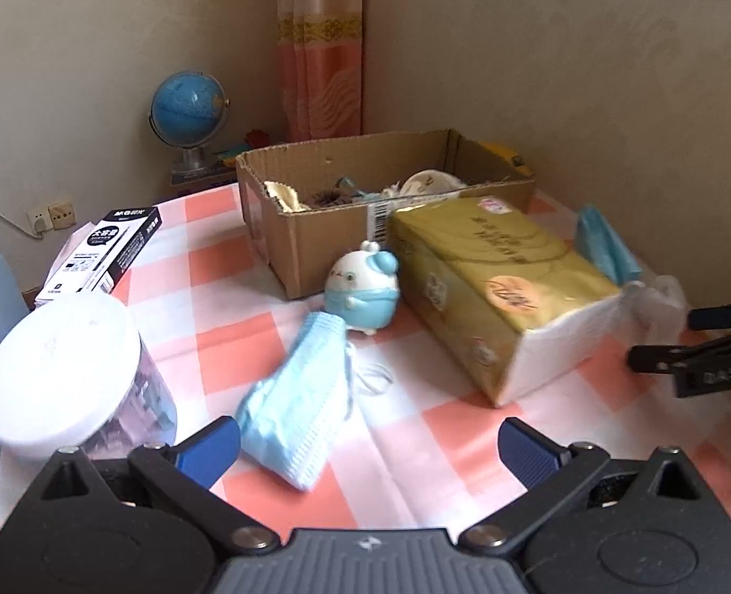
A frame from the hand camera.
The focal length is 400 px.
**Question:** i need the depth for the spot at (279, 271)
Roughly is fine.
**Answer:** about 28 centimetres

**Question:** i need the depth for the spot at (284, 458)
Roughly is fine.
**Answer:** about 17 centimetres

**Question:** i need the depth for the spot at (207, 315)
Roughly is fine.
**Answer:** about 27 centimetres

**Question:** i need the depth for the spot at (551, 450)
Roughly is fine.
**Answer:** about 10 centimetres

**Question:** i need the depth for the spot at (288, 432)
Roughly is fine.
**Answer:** about 17 centimetres

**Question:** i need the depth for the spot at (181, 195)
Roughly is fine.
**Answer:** about 95 centimetres

